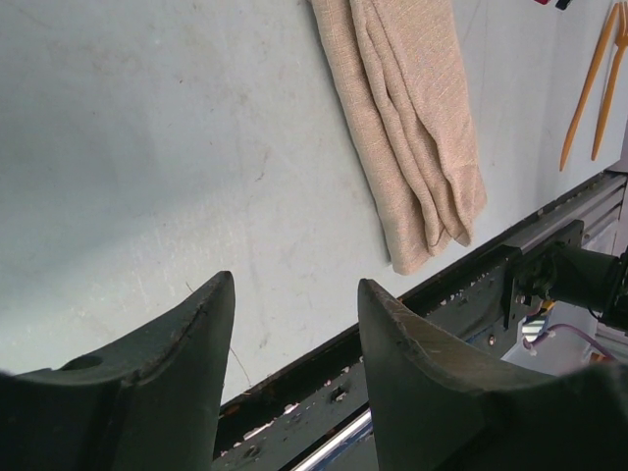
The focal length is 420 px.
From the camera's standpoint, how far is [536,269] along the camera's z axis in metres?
0.458

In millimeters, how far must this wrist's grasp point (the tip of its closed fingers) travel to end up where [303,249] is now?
83

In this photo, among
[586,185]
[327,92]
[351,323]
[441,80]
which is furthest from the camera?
[586,185]

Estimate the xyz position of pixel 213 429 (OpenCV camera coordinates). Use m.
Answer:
(-0.027, 0.052, 0.112)

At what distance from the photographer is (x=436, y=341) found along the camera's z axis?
0.089 metres

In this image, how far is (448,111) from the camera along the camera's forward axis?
255 millimetres

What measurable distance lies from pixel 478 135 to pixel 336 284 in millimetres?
177

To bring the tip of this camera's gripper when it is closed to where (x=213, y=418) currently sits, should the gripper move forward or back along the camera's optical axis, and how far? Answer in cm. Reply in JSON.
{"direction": "back", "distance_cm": 3.8}

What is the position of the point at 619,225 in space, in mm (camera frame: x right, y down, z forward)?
(502, -17, 705)

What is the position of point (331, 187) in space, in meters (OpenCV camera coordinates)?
(0.009, -0.027, 0.237)

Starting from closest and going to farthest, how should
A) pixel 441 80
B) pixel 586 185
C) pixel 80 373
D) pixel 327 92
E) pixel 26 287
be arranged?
pixel 80 373
pixel 26 287
pixel 327 92
pixel 441 80
pixel 586 185

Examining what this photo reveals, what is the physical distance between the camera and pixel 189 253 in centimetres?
18.5

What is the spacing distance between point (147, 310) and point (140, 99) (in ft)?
0.281

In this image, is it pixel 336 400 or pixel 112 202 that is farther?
pixel 336 400

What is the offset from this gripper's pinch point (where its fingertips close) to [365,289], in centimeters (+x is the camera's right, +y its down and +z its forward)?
(2.3, -0.2, -1.8)

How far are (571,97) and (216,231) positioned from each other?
0.436 metres

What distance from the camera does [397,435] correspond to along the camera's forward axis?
8.9cm

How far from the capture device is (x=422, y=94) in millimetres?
237

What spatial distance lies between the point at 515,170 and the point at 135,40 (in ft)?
1.158

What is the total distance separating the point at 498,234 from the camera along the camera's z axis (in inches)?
15.86

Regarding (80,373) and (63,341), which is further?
(63,341)

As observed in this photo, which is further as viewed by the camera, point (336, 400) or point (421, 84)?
point (336, 400)

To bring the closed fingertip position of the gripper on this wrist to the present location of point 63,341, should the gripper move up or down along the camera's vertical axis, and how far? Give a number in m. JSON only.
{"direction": "down", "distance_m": 0.022}

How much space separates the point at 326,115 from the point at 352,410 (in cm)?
20.0

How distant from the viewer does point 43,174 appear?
140 mm

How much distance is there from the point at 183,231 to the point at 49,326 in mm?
61

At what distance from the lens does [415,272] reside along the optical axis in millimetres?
315
